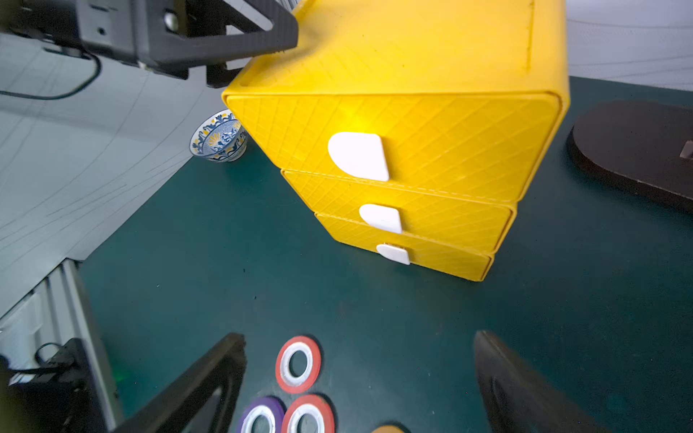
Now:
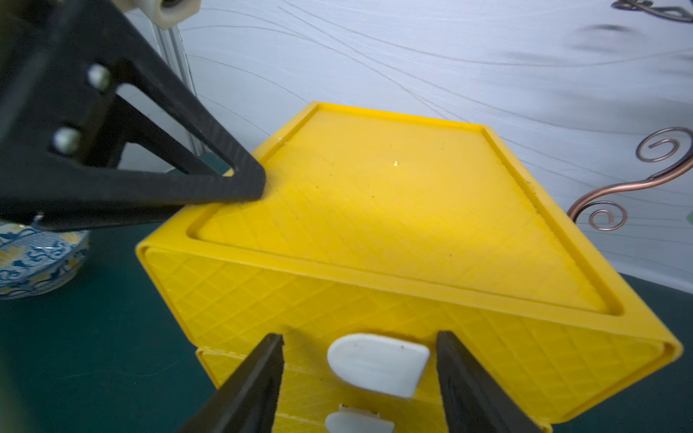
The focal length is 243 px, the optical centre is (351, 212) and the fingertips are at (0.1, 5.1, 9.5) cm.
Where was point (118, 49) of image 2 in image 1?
out of view
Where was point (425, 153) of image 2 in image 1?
out of view
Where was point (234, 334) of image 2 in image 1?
[289, 155]
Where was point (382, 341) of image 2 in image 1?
[351, 134]
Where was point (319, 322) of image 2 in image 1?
[323, 135]
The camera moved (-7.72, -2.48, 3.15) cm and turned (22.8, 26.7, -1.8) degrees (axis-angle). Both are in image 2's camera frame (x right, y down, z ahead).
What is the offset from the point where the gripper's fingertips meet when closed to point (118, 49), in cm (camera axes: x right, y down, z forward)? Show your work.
In image 1: out of view, so can't triangulate
Depth ≈ 7.7 cm
Right of the camera ≈ -7.4 cm
Down from the camera ≈ -4.8 cm
Offset = (right, down, depth) − fingertips = (-7.4, -4.8, 7.7) − (0.1, 5.1, 9.5) = (-7.5, -9.9, -1.8) cm
Is that point where the fingertips would close? no
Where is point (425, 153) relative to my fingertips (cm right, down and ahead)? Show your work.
In image 1: out of view, so can't triangulate
Depth ≈ 18.1 cm
Right of the camera ≈ 5.5 cm
Down from the camera ≈ -4.0 cm
Offset = (right, down, depth) − fingertips = (5.5, -4.0, 18.1) − (0.1, 5.1, 9.5) = (5.4, -9.1, 8.6) cm
Is that point where the fingertips would close? no
